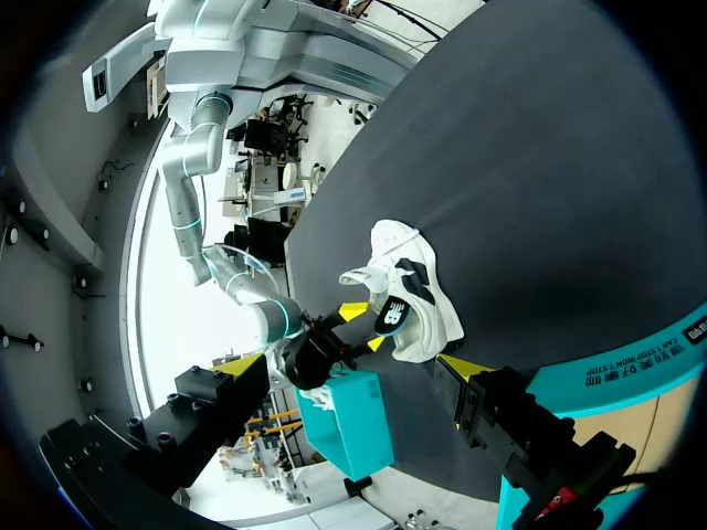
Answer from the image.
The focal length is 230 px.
Can you tell how far the sneaker located at 418,299 is from the camera (m)? Format: JSON

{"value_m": 0.353}

how far apart the spot at 453,430 and the sneaker located at 418,299
Measure in m. Format: JSON

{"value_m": 0.289}

Estimate how far from the lens the spot at 528,137 is. Measure in m. Format: JSON

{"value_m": 0.226}

What distance separates the spot at 225,195 from the spot at 298,430 (m)? Format: JSON

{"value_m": 3.801}

